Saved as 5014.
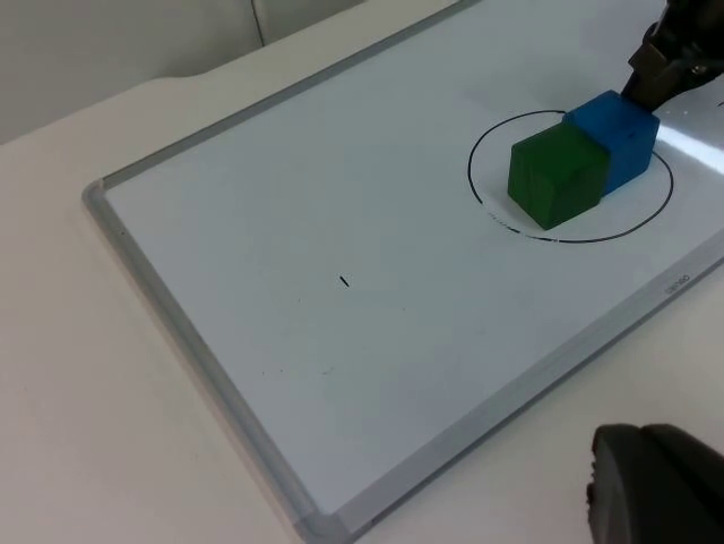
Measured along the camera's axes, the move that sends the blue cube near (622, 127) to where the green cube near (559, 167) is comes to 0.05 metres left, 0.03 metres down and 0.02 metres back.
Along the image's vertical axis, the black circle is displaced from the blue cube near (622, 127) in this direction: down.
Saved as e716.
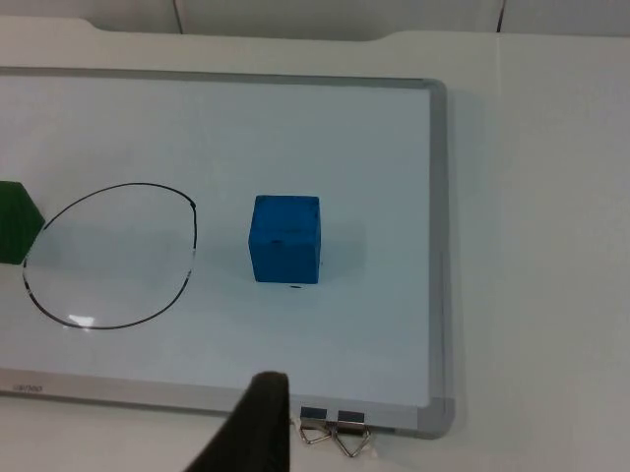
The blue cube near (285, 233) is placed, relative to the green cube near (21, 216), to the right in this shot.
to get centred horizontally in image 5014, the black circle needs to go left.
